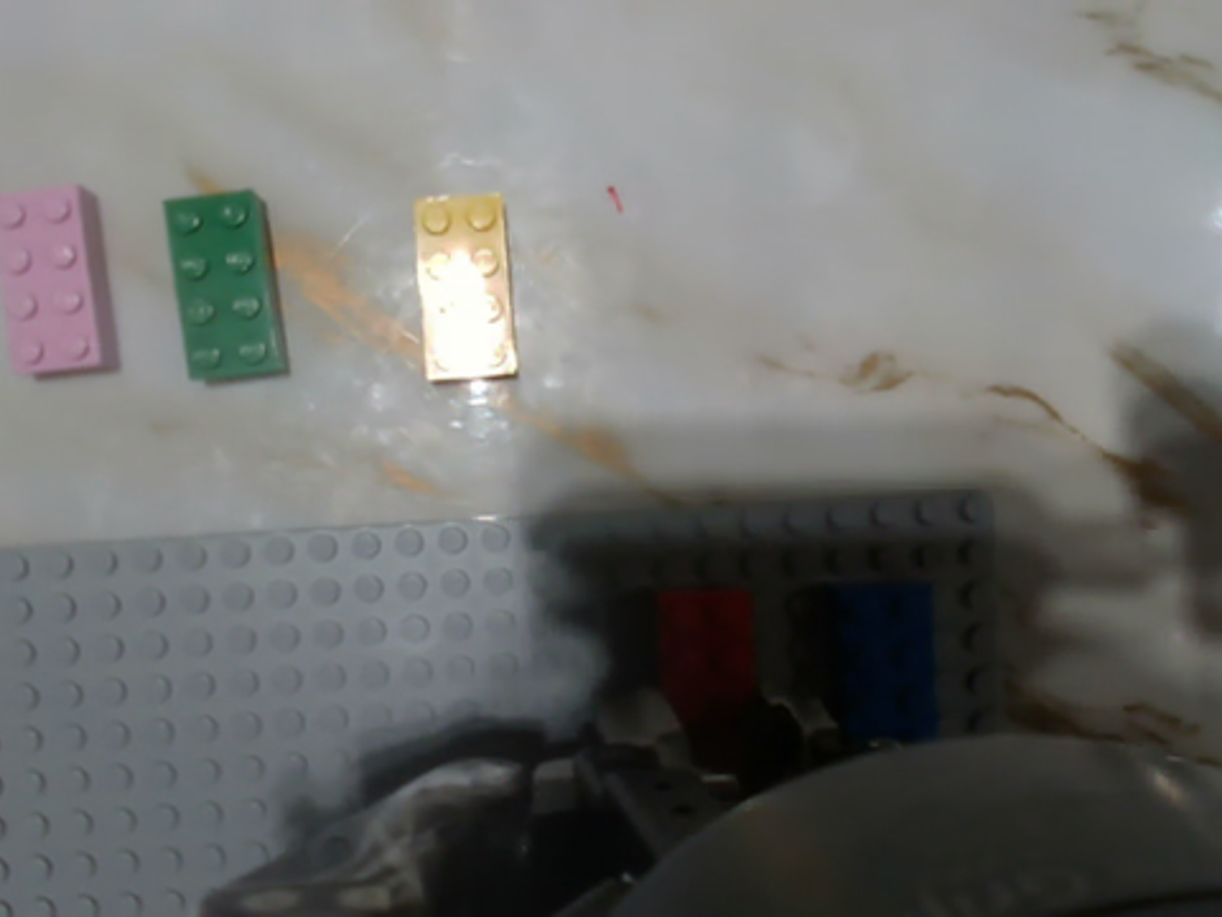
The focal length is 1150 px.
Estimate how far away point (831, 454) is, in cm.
21.5
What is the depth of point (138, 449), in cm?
21.4
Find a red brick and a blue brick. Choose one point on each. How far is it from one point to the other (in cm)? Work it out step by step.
Red brick: at (711, 645), depth ≈ 20.8 cm
Blue brick: at (889, 655), depth ≈ 20.5 cm
Difference across the image ≈ 3.1 cm
Depth difference = 20.8 - 20.5 = 0.3 cm
Distance = sqrt(difference across the image^2 + depth difference^2) = sqrt(3.1^2 + 0.3^2) = 3.1 cm
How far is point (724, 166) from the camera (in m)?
0.213
